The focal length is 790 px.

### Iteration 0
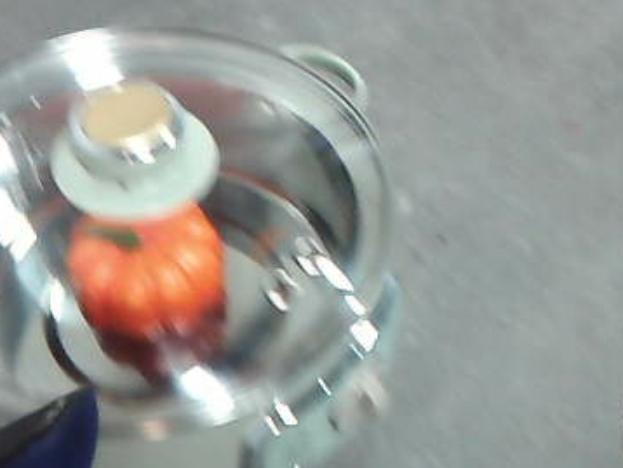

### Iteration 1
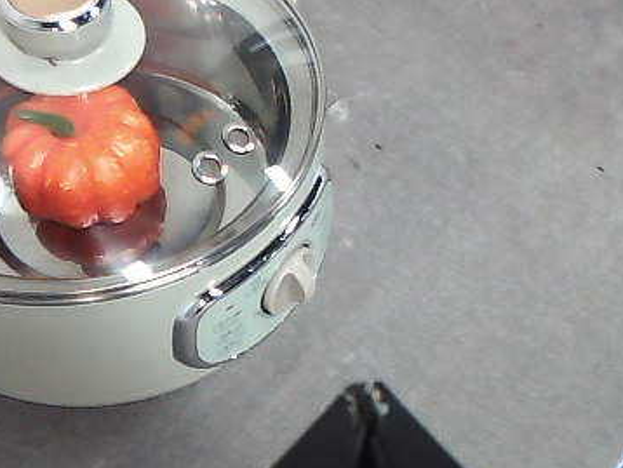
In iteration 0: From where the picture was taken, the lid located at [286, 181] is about 472 millimeters away.
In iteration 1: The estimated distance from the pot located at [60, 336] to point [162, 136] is 200 millimeters.
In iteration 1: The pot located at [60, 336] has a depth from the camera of 359 millimeters.
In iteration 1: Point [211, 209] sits 488 millimeters from the camera.
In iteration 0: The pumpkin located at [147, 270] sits 401 millimeters from the camera.
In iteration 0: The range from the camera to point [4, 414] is 328 millimeters.
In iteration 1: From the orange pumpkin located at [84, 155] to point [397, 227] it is 211 millimeters.
